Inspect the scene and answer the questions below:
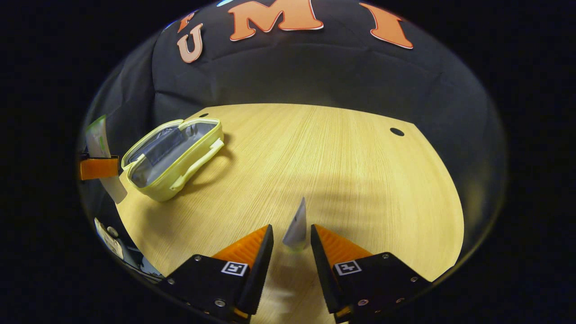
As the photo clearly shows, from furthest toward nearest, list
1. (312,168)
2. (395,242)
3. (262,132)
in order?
(262,132) > (312,168) > (395,242)

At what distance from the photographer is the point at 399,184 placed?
0.24 m

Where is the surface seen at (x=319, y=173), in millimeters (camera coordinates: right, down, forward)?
(62, 17, 286)

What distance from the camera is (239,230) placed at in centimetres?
20.4

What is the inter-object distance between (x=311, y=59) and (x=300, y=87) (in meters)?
0.15

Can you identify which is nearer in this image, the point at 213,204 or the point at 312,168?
the point at 213,204

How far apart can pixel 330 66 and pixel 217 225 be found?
61.8 centimetres

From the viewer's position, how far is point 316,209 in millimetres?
227

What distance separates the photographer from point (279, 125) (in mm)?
450

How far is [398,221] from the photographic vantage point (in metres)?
0.18

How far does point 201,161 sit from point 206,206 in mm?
104

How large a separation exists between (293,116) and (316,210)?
15.33 inches

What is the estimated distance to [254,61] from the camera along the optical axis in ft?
1.42

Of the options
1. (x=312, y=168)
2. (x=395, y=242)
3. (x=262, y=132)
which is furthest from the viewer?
(x=262, y=132)

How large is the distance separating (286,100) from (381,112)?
419 mm

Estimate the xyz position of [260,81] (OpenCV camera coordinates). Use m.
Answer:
(-0.120, -0.415, 0.518)

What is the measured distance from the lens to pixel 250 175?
0.968 ft

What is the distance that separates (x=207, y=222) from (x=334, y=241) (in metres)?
0.21

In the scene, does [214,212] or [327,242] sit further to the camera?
[214,212]

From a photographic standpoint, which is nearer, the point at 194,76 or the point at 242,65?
the point at 242,65

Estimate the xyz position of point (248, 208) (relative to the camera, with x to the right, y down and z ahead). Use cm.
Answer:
(-6.9, 8.3, 23.6)

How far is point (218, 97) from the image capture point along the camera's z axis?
2.091 feet

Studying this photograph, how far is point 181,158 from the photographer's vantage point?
236 mm
